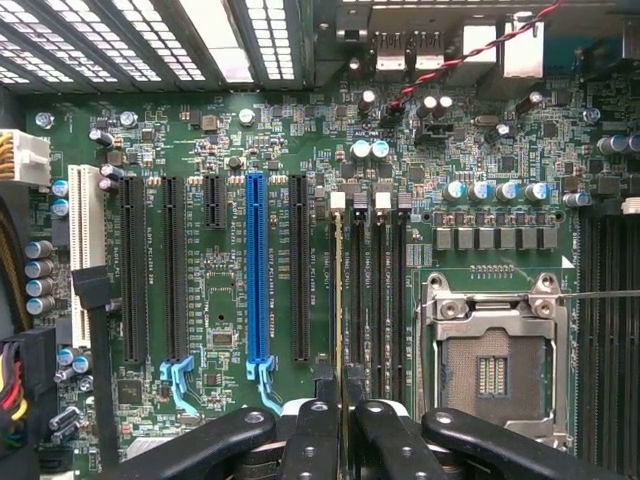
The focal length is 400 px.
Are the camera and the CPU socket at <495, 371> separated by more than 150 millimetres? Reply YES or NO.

YES

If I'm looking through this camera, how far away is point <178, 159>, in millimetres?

Estimated at 195 millimetres.

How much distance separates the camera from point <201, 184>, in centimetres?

Approximately 19.5 centimetres.

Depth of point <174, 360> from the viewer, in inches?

I'd say 7.4 inches.

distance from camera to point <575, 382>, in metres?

Roughly 0.197 metres.

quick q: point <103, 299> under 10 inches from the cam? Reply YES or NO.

YES

